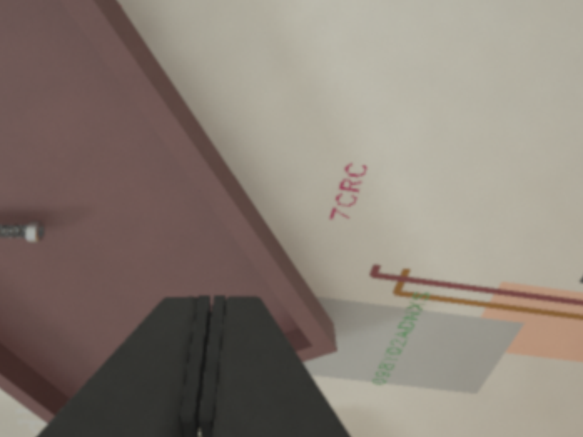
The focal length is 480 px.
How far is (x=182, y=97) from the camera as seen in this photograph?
5.95 inches

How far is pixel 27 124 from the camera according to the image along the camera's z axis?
0.152 m

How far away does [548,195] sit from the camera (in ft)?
0.598

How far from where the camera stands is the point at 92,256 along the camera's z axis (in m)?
0.189

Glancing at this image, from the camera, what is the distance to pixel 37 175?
0.165m

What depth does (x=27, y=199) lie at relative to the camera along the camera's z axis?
0.171m
